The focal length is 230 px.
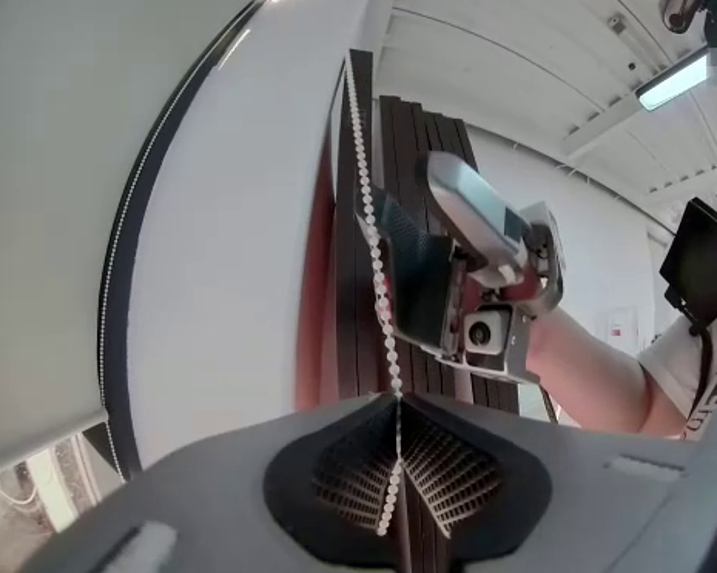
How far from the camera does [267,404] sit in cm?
27.8

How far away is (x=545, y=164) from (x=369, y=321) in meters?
2.405

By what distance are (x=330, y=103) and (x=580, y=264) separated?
2.308m

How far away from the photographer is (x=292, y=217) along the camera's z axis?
306 mm

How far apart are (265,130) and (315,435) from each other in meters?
0.406

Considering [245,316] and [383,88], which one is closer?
[245,316]

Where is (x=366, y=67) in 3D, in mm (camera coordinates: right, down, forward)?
(1, -476, 391)

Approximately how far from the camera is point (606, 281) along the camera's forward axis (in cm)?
151.6

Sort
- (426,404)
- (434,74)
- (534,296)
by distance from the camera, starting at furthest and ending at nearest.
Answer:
(434,74), (534,296), (426,404)

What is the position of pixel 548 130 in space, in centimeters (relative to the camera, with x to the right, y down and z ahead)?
(158.2, -136.5, 135.9)

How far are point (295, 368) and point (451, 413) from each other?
0.902ft

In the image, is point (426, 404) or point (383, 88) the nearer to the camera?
point (426, 404)

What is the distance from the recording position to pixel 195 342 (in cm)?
27.9

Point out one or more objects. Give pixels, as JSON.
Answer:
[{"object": "white bead chain", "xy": [366, 194]}]

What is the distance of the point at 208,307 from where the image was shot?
28.5 centimetres

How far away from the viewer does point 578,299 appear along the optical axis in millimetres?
1459

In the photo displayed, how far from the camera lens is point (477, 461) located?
56 millimetres

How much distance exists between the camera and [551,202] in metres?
1.539
